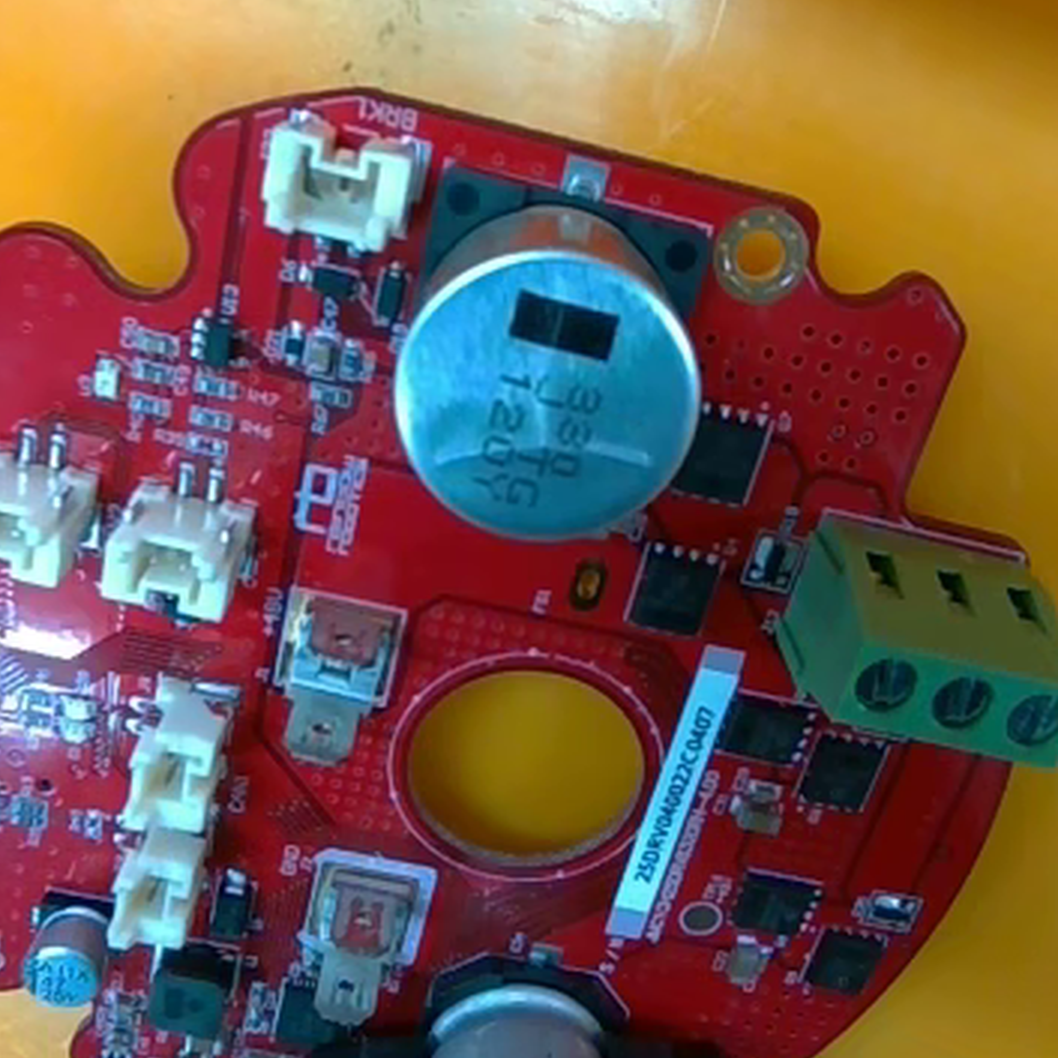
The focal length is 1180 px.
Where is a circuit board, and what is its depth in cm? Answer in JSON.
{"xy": [436, 612], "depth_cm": 8.8}
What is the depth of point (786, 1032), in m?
0.100
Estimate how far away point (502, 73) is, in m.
0.081
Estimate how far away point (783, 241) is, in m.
0.078
